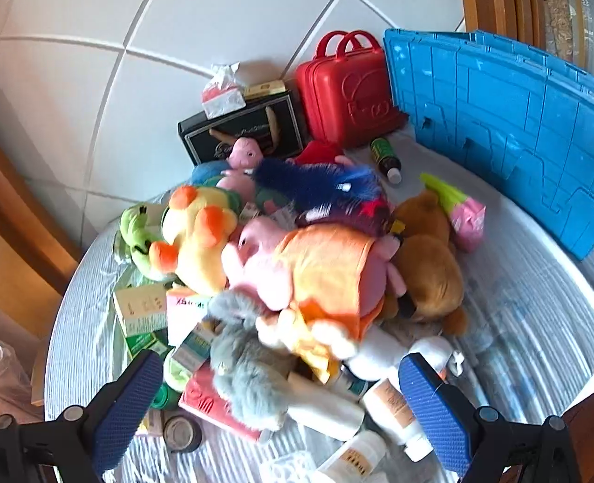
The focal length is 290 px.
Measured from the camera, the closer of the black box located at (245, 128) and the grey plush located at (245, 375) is the grey plush.
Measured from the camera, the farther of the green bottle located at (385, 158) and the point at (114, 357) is the green bottle located at (385, 158).
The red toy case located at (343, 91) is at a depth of 0.561 m.
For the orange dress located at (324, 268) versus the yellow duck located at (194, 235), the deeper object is the yellow duck.
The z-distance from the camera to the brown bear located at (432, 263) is 0.305 m.
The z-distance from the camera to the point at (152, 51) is 0.523 m.
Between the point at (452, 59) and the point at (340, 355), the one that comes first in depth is the point at (340, 355).
